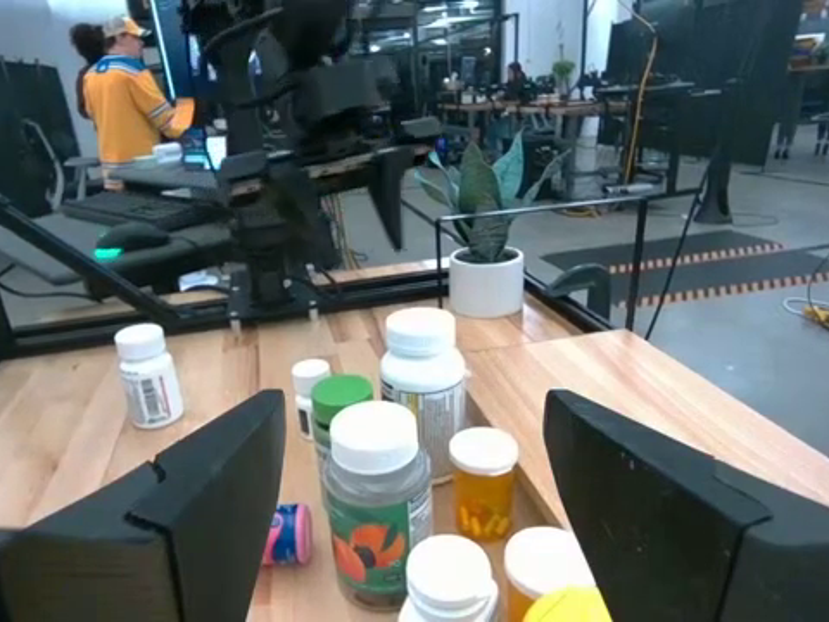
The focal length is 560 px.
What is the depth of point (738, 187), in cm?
458.1
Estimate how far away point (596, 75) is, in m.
4.111
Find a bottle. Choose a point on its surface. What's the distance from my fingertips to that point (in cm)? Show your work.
Where the fingertips would meet: pixel (424, 410), depth ≈ 10.9 cm
Bottle: pixel (149, 374), depth ≈ 52.4 cm
Forward = object depth − fingertip depth = 52.4 − 10.9 = 41.5 cm
Right of the fingertips ≈ -21.7 cm
Down from the fingertips ≈ 3.7 cm
Straight-line distance = √(forward² + right² + down²) = √(41.5² + (-21.7)² + 3.7²) = 47.0 cm
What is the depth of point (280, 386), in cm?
60.6
